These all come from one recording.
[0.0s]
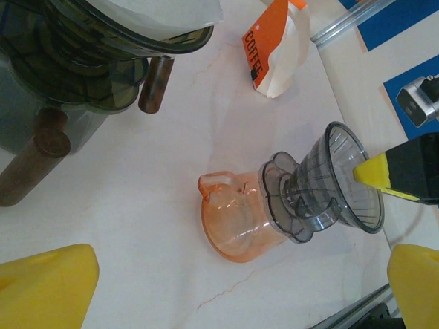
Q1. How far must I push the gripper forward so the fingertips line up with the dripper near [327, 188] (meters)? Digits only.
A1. 0.128

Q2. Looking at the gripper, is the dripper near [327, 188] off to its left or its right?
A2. right

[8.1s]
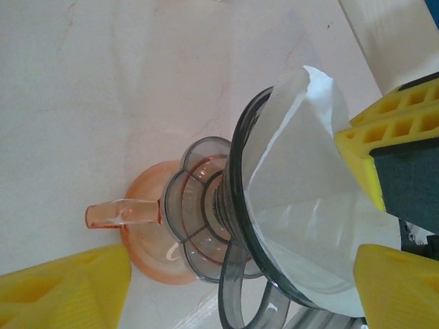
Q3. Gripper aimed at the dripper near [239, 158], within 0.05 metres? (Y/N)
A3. Y

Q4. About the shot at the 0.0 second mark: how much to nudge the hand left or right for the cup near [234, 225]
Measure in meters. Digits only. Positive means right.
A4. -0.007

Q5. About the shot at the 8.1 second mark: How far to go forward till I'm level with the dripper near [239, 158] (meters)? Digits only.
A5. 0.033

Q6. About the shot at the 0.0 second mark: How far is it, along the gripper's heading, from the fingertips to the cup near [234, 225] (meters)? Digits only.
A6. 0.173

